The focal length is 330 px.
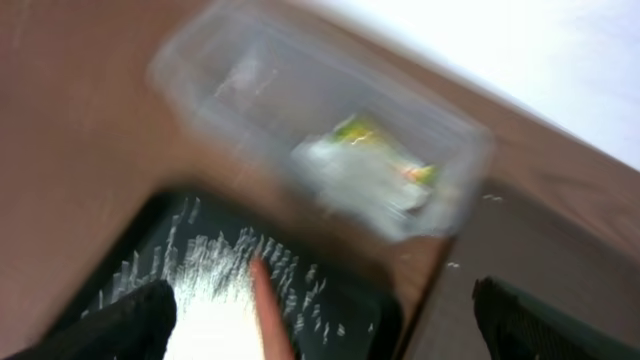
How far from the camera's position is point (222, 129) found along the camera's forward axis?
15.37 inches

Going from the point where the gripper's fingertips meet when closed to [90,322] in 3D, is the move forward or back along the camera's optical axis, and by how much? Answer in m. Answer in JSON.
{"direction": "back", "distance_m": 0.029}

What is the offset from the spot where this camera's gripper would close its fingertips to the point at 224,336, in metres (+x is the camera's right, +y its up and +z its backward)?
(-0.091, -0.112, -0.208)

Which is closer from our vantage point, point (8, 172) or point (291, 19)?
point (8, 172)

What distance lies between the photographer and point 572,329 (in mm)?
63

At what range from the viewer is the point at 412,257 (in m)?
0.37

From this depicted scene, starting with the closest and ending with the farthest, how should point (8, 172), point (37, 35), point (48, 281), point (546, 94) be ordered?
point (48, 281)
point (8, 172)
point (37, 35)
point (546, 94)

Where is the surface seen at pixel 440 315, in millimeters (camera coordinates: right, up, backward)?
(127, -145, -347)

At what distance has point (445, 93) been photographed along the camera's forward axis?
48.0 centimetres

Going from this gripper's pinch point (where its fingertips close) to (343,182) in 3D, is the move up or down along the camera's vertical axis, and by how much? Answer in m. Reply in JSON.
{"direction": "up", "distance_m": 0.032}

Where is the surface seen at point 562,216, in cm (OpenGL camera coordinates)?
(31.9, -4.8, -42.7)

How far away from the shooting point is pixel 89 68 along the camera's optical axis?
1.280ft

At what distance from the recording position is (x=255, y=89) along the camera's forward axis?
419mm

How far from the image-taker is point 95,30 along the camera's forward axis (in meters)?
0.41

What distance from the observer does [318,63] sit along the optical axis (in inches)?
17.95

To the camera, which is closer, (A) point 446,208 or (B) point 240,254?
(B) point 240,254

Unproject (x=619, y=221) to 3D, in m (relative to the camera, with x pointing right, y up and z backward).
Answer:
(0.408, -0.056, -0.442)

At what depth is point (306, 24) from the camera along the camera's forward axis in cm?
48.5

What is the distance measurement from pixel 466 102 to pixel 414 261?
25.9cm

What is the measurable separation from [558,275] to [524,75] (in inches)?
10.64

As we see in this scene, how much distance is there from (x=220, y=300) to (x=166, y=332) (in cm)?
24.2

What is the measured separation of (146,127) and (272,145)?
0.479 ft

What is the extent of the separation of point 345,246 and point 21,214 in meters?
0.33

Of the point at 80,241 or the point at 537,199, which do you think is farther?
the point at 537,199

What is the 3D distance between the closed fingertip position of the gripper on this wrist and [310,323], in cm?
25.1

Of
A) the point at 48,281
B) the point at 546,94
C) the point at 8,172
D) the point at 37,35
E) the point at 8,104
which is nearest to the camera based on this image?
the point at 48,281
